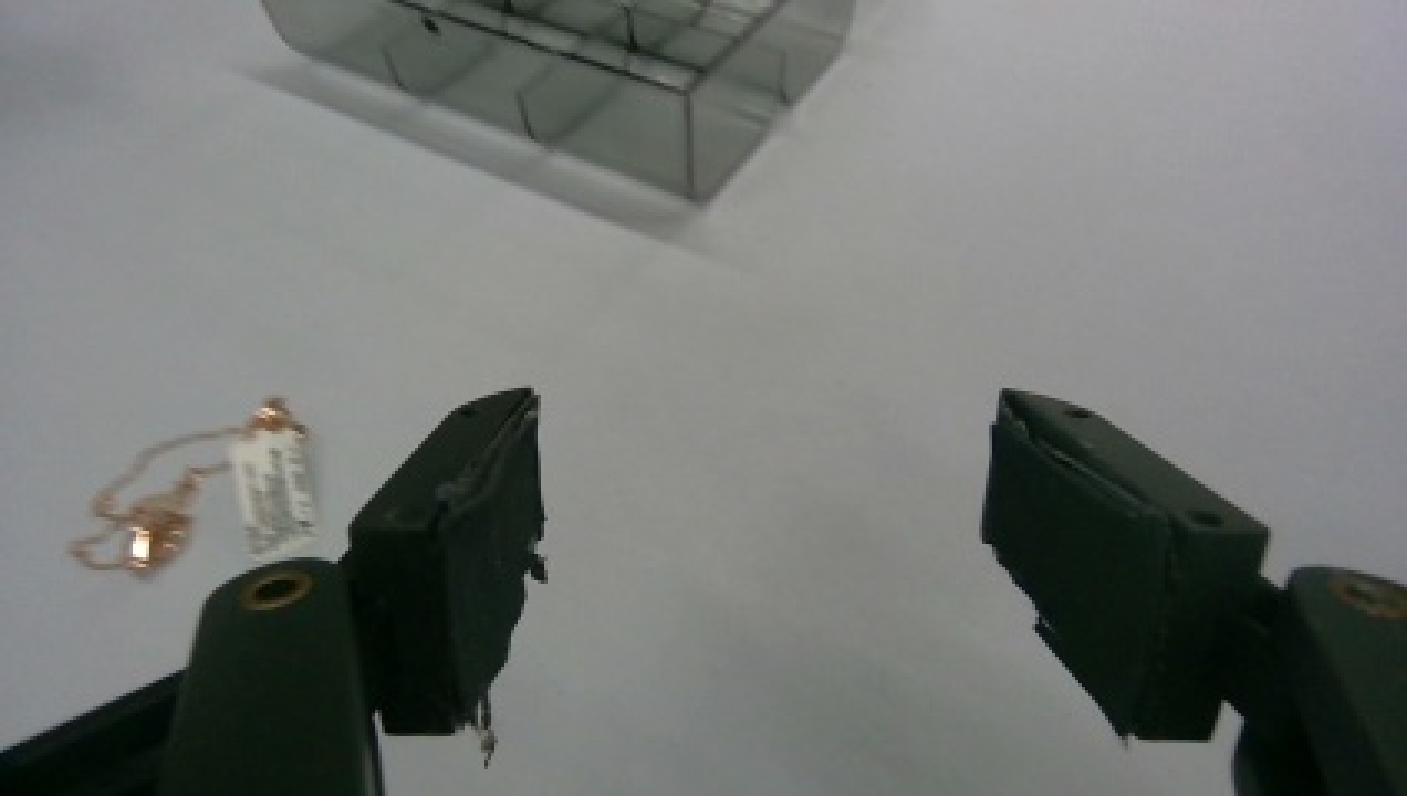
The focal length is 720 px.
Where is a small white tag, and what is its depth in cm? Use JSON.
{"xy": [267, 456], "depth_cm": 17.7}
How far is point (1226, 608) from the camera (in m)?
0.067
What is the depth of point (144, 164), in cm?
25.1
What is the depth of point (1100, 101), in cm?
25.9
